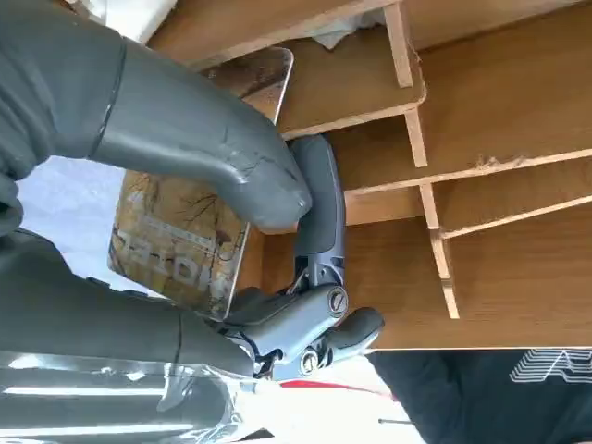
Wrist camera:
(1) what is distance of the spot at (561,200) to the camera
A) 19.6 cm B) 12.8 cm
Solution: B
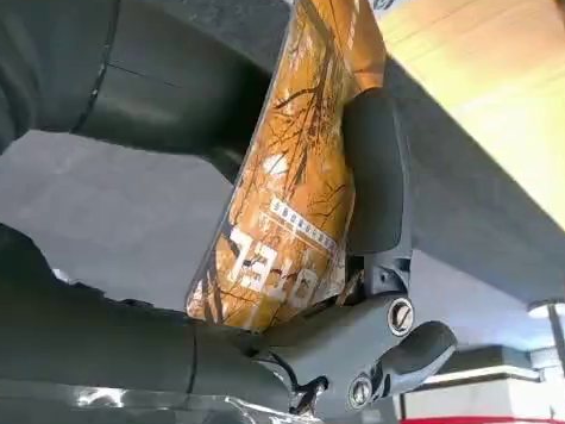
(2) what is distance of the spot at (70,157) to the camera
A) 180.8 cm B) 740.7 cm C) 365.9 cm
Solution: A
